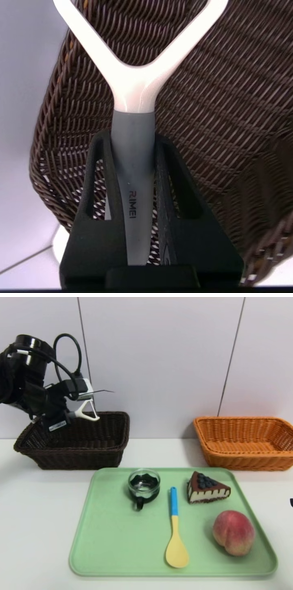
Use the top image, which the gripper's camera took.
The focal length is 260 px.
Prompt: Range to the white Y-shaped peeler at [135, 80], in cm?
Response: 10 cm

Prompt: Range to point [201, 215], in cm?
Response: 8 cm

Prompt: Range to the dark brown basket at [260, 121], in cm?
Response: 23 cm

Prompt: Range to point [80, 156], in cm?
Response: 28 cm

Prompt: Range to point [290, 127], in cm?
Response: 21 cm

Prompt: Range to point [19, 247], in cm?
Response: 37 cm

